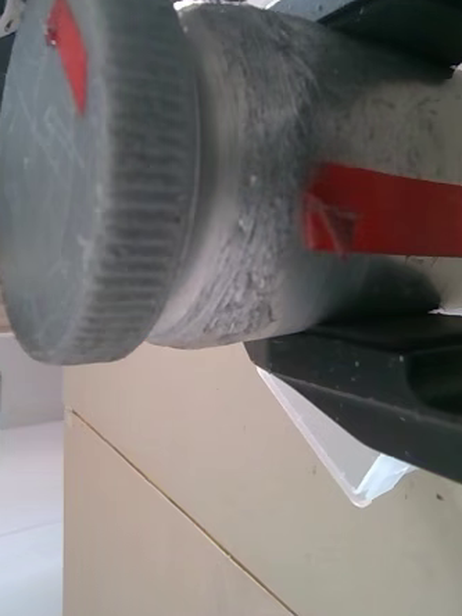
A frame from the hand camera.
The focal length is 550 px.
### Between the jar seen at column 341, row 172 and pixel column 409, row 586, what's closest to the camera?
The jar seen at column 341, row 172.

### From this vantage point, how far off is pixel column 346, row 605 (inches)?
Approx. 11.9 inches.

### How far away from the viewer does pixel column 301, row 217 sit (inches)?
Approx. 2.3 inches.

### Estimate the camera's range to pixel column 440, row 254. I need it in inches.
Approx. 2.7 inches.

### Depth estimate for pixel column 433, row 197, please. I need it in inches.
Approx. 2.6 inches.

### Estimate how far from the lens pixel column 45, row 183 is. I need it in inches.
Approx. 2.4 inches.

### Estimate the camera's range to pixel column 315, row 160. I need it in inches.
Approx. 2.2 inches.

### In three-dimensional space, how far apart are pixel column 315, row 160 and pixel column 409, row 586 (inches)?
Approx. 10.4 inches.

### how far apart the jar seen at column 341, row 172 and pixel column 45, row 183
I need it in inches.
Approx. 1.3 inches.

